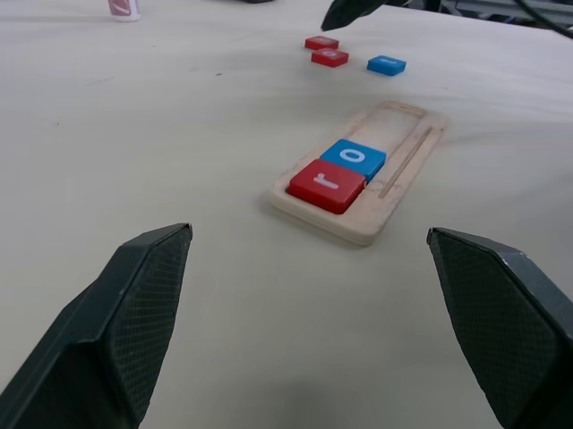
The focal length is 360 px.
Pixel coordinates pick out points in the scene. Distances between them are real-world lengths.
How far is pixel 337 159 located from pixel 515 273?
13.6cm

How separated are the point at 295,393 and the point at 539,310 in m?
0.069

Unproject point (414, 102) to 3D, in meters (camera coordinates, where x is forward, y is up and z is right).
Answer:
(0.303, 0.099, 0.110)

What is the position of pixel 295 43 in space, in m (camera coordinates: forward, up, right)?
(0.426, 0.211, 0.010)

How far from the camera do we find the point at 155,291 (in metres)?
0.074

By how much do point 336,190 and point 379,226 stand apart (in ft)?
0.088

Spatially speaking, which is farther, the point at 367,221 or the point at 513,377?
the point at 367,221

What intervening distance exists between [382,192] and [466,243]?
0.351ft

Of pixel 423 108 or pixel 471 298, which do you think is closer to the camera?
pixel 471 298

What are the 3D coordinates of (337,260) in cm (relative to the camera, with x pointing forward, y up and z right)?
(16.4, -2.0, 2.3)

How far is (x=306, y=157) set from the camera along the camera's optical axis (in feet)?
0.693

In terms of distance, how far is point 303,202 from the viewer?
0.576 ft

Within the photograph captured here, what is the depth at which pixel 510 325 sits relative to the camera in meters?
0.066

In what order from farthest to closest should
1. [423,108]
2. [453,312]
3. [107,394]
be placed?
[423,108], [453,312], [107,394]

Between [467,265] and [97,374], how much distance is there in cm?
7.9

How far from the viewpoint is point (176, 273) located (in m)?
0.090

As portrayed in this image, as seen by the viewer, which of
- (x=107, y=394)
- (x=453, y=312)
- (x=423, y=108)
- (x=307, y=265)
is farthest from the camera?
(x=423, y=108)

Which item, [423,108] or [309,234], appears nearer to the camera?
[309,234]

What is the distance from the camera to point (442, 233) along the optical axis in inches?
3.85

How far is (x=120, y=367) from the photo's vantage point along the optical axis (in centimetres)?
6.0

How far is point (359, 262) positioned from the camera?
0.164 m

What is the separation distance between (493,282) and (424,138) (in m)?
0.191

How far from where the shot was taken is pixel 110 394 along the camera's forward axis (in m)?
0.061
